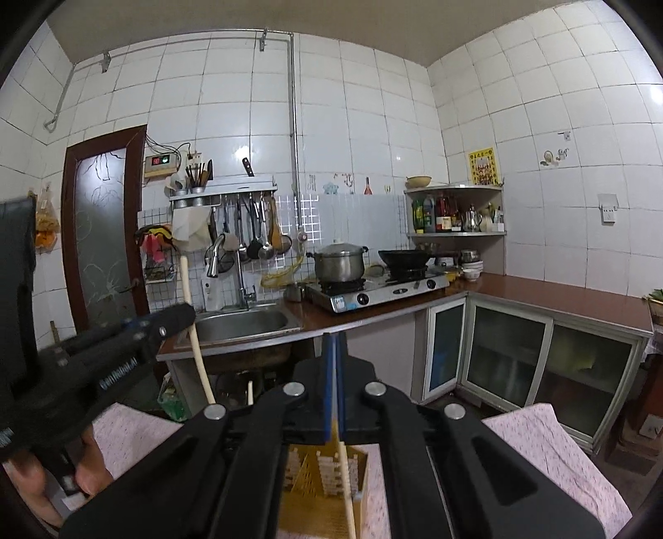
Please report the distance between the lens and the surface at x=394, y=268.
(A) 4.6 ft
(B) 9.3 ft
A
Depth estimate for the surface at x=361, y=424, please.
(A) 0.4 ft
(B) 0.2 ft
B
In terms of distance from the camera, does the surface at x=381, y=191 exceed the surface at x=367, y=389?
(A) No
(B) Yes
B
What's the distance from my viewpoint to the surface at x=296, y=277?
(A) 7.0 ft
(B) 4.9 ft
B
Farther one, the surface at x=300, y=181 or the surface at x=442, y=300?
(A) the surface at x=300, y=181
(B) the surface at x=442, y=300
A
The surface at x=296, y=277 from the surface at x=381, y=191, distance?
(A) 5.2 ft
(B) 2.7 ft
B
